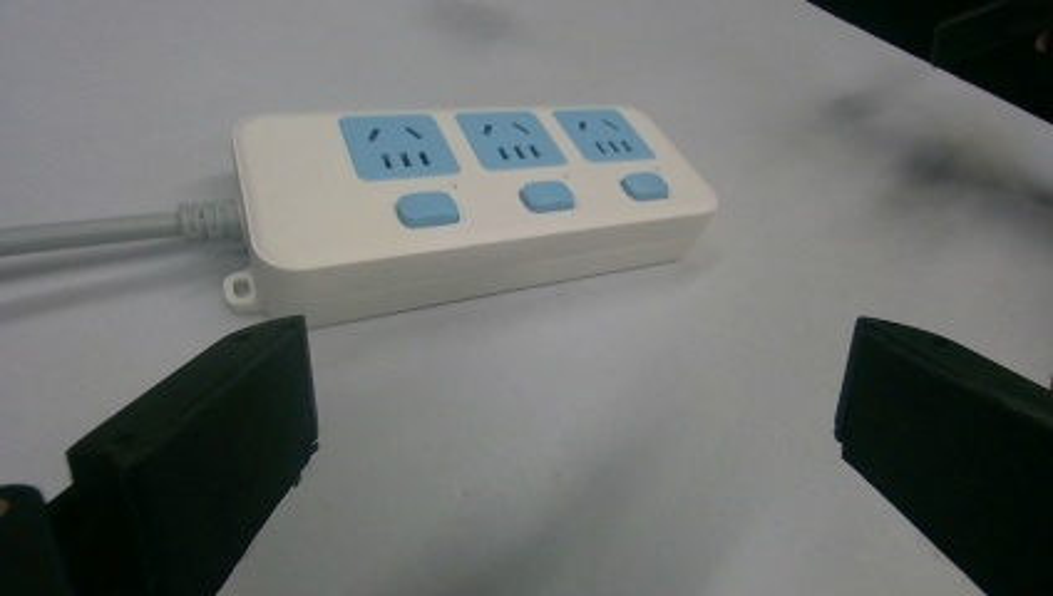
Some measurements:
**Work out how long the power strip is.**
Tip to tip, the power strip measures about 6.2 inches.

